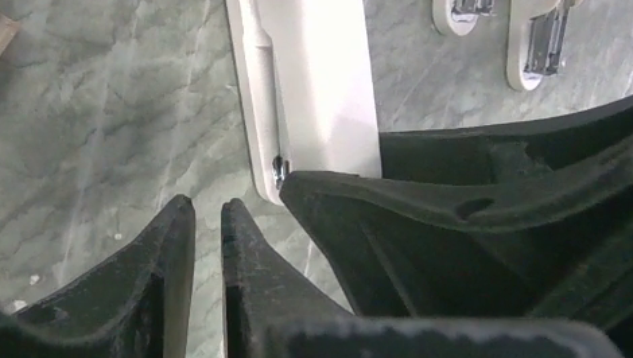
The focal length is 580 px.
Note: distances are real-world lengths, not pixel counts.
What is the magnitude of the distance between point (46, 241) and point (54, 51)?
0.06 meters

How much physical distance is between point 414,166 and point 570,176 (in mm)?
80

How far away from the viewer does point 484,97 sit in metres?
0.32

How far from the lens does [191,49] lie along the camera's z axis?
187 millimetres

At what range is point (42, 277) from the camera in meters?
0.17

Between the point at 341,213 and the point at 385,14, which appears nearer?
the point at 341,213

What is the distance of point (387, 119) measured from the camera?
10.46 inches

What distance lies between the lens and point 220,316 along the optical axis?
0.22 metres

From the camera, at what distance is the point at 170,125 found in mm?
188

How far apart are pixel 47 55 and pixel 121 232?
61 mm

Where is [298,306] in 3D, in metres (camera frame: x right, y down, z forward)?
(-0.003, 0.017, 0.082)

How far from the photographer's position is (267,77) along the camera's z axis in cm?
20.7

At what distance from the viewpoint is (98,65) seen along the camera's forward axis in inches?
6.53

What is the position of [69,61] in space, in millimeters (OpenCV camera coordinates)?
(-72, -34, 159)

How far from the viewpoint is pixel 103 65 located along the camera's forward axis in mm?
167

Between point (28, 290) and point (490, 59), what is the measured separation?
24.9 centimetres

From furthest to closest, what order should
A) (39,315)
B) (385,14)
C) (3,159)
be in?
(385,14)
(3,159)
(39,315)

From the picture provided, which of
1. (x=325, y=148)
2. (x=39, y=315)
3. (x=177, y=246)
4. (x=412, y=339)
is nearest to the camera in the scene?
(x=412, y=339)

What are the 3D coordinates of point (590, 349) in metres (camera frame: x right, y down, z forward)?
(0.015, 0.010, 0.036)

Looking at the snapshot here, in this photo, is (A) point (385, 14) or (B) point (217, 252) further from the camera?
(A) point (385, 14)

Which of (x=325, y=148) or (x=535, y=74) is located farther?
(x=535, y=74)

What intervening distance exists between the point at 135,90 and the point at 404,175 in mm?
93

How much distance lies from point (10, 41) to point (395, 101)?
0.17 meters
